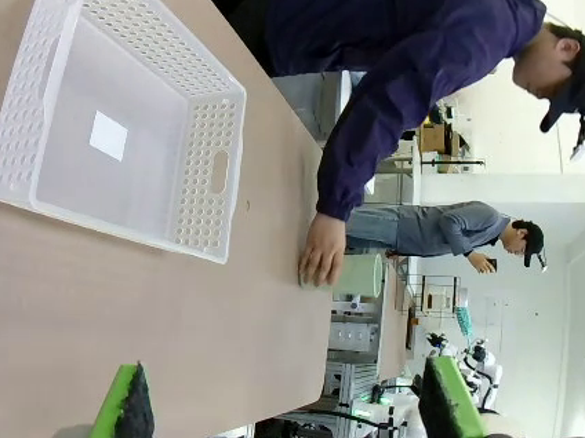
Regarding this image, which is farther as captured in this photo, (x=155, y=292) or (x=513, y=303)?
(x=513, y=303)

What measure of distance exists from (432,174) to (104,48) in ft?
12.941

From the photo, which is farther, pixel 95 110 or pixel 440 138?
pixel 440 138

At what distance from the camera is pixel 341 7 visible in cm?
92.4

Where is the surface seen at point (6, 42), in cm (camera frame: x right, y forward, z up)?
(-22.3, 32.9, 13.9)

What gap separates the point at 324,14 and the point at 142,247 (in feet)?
2.122

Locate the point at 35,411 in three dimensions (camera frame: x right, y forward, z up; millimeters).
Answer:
(-216, 363, -164)

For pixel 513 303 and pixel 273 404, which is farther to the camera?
pixel 513 303

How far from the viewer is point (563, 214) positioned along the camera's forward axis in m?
3.770

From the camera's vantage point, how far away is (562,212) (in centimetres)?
375.2

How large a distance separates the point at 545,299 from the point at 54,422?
4.623 m

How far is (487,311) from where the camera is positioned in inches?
173.54

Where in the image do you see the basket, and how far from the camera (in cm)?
(207,175), 55.5 cm

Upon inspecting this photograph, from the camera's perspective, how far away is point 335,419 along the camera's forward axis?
261.8cm

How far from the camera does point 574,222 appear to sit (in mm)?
3842

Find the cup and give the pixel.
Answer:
(359, 277)

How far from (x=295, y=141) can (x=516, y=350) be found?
412.3cm

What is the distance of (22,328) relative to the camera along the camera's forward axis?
35.8 centimetres

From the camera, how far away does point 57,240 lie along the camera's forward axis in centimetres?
39.8
